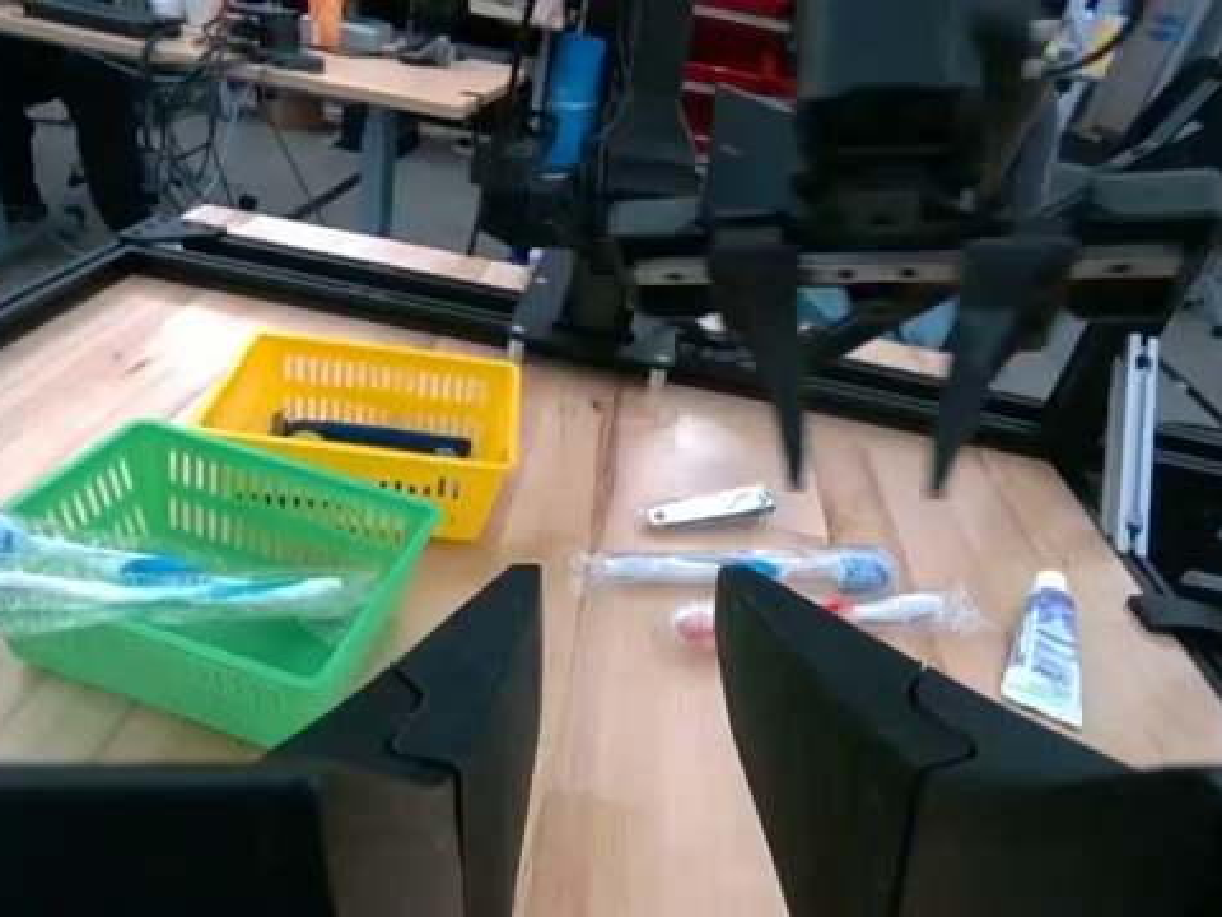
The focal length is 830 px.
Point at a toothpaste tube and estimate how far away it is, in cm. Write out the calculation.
Pixel: (1042, 689)
Edges: (1014, 649), (1078, 649)
Size in the image = 1078 - 1014 = 64 px
True size: about 3.3 cm
Depth = focal length * true size / size in the image = 830 * 3.3 / 64 = 42.8 cm
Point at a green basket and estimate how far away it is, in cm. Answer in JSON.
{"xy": [250, 510], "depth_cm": 38.2}
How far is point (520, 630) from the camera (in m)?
0.085
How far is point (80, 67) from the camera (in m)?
2.372
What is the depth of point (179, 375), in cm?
52.6
